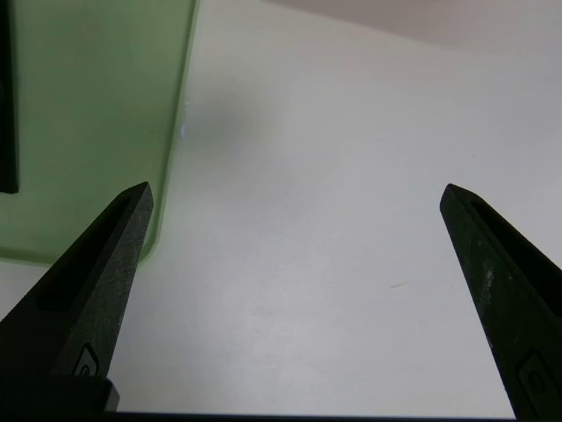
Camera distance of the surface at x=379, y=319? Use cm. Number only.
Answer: 32.2
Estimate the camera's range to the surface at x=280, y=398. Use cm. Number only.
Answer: 30.5
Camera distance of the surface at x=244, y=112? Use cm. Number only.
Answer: 29.5
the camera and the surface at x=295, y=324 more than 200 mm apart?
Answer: yes
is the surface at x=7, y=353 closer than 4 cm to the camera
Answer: no
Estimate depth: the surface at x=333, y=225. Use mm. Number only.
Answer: 312
